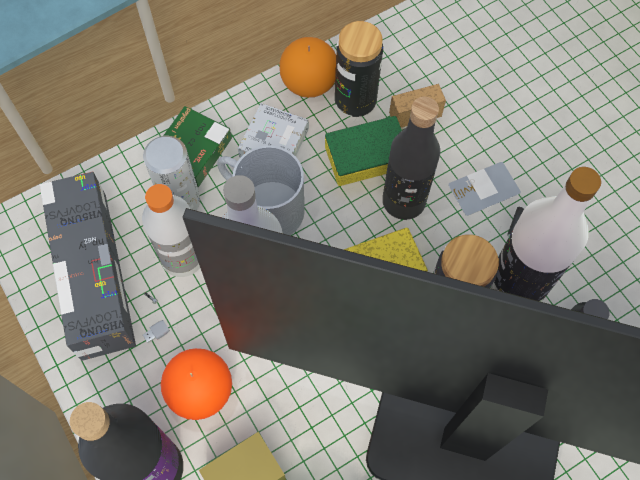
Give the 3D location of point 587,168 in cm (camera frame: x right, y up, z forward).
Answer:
(26.0, 6.9, 79.9)

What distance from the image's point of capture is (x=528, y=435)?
98.5cm

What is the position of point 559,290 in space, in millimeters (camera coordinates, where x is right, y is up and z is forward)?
(311, -66, 1069)

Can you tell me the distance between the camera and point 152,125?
2228mm

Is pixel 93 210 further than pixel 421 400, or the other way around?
pixel 93 210

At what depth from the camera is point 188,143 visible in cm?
111.7

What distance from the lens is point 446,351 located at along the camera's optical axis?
72.2 centimetres

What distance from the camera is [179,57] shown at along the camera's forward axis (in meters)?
2.32

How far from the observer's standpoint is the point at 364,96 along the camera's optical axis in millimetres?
1117

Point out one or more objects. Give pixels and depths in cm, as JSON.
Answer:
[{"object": "box", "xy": [86, 267], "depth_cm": 100.1}, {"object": "monitor", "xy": [428, 354], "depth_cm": 74.5}]

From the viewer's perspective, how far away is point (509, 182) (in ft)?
3.71

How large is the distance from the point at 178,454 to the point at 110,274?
230mm

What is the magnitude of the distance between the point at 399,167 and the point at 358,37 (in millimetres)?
187

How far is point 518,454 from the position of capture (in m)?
0.98

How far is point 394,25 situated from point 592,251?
44.3cm

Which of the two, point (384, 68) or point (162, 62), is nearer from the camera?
point (384, 68)

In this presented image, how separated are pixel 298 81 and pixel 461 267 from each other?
374 millimetres

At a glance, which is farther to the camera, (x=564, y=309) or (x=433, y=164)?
(x=433, y=164)
